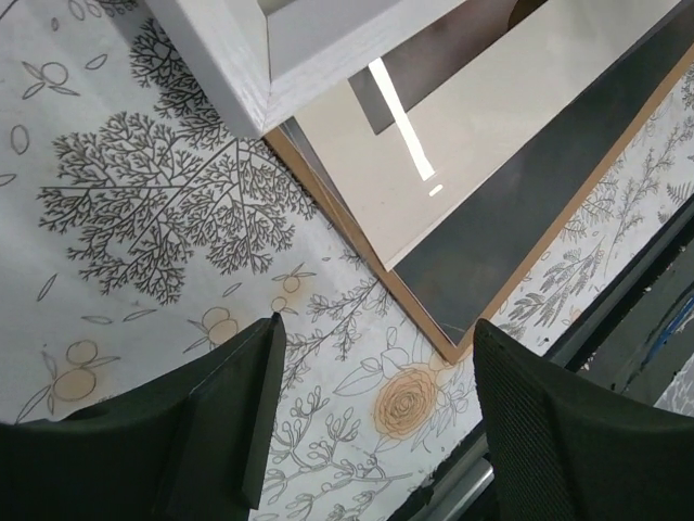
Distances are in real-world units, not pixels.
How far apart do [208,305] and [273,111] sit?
0.075 m

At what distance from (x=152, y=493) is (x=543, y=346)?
25.9cm

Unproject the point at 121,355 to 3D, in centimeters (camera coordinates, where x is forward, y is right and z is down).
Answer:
(15.8, -7.4, 3.1)

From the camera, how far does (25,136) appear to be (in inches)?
5.18

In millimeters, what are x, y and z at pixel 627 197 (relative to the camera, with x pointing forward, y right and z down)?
(286, 181, -41)

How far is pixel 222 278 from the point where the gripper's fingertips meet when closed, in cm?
5.8

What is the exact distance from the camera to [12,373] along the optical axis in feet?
0.473

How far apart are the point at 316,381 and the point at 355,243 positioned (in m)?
0.061

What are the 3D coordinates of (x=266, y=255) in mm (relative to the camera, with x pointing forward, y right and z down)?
(174, -29, -2)

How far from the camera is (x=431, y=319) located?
222mm

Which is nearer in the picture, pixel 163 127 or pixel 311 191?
pixel 163 127

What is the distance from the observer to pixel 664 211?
314mm

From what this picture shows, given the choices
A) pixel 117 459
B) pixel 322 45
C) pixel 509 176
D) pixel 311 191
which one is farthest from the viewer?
pixel 509 176

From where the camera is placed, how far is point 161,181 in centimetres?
15.1

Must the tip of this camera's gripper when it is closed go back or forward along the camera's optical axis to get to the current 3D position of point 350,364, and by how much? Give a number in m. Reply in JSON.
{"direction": "forward", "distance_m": 0.058}

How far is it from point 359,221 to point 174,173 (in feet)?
0.230

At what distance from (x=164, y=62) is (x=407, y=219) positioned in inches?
4.19

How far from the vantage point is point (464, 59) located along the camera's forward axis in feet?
0.638

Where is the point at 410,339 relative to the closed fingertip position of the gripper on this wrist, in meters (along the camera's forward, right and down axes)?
(0.072, 0.021, 0.017)

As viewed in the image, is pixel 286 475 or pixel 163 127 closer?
pixel 163 127

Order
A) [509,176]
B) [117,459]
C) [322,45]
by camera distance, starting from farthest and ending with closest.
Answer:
[509,176] > [322,45] > [117,459]

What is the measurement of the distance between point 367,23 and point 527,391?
4.31 inches

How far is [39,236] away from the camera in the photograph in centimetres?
13.9

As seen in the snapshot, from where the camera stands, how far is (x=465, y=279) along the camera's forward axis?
22.6cm

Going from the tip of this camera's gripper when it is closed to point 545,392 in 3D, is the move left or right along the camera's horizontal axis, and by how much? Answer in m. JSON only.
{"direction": "right", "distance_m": 0.026}

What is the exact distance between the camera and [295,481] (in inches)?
8.18

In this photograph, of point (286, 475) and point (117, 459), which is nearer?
point (117, 459)
